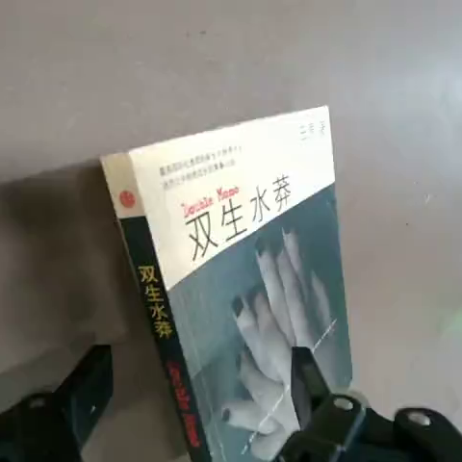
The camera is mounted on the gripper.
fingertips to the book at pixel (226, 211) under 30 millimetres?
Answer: no
